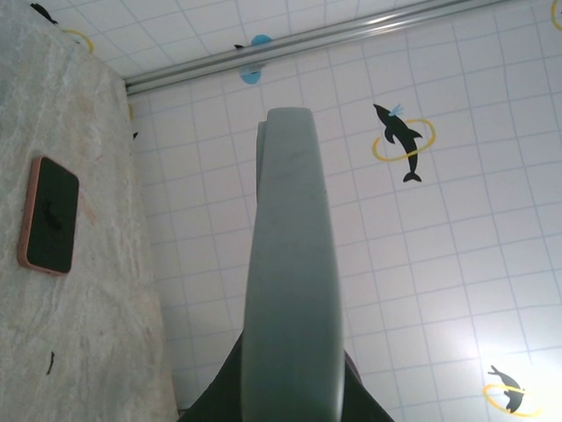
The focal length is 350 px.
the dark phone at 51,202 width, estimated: 7.0 centimeters
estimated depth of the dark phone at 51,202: 43.8 centimeters
